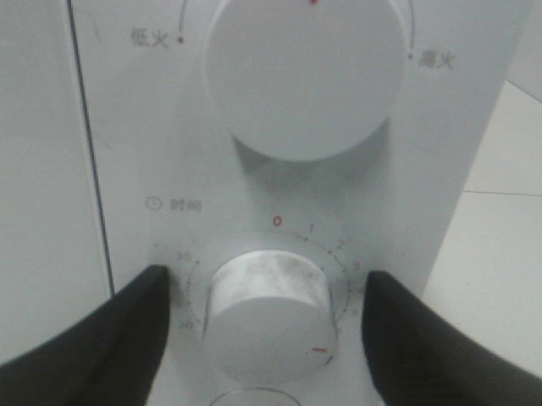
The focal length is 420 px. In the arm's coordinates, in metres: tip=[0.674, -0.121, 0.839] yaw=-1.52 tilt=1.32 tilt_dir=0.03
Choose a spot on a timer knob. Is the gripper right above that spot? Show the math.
Timer knob: pixel (271, 317)
Going straight down, the gripper lands at: (271, 297)
Offset right in the image ≈ -0.001 m
Offset up in the image ≈ -0.012 m
Image right, in the arm's axes = (cos(yaw), sin(yaw)) = (cos(-1.52), sin(-1.52)) = (0.051, -0.999)
Image up, in the arm's axes = (-sin(yaw), cos(yaw)) = (0.999, 0.051)
Move = offset right × image right + offset up × image up = -0.001 × (0.051, -0.999) + (-0.012) × (0.999, 0.051) = (-0.012, 0.000) m
Goal = tip + move = (0.674, -0.121) + (-0.012, 0.000) = (0.662, -0.121) m
Length of the move = √((-0.012)² + 0.000²) = 0.012 m
Lined up (within 0.02 m)? 0.012 < 0.02, so yes
